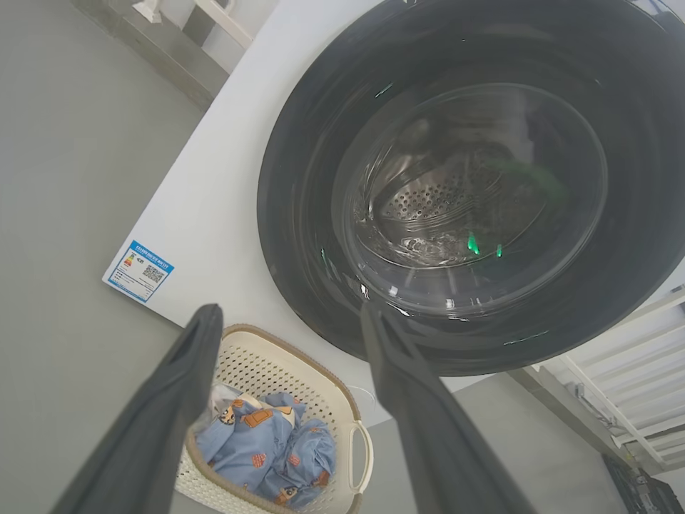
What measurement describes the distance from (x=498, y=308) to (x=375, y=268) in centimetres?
17.3

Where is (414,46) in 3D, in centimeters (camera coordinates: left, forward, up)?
(-6.4, 31.5, 18.7)

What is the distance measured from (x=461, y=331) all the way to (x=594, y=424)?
198.2 centimetres

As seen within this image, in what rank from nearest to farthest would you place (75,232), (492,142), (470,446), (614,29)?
(470,446) < (614,29) < (492,142) < (75,232)

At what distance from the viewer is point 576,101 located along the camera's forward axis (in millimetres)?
356

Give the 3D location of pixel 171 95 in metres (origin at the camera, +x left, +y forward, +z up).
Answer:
(0.392, 0.758, 0.373)

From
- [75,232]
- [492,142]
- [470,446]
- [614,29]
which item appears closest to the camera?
[470,446]

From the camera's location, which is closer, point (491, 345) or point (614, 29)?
point (614, 29)

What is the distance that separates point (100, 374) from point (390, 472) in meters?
0.612

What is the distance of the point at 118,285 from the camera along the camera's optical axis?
0.490m

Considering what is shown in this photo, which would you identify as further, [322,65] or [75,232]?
[75,232]

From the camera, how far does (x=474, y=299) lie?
0.522 metres

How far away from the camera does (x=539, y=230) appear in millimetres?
478

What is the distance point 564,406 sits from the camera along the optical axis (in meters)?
1.782

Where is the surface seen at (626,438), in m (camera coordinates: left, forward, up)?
(-1.541, 2.051, -0.991)

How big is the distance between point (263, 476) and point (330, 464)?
10.9cm

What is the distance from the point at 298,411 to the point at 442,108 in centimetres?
49.9

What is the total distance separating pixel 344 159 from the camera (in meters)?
0.387

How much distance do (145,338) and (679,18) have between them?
710 millimetres

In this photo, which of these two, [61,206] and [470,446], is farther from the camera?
[61,206]

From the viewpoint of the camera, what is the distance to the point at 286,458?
19.60 inches

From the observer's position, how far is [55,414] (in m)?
0.377

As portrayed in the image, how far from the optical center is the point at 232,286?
1.627ft
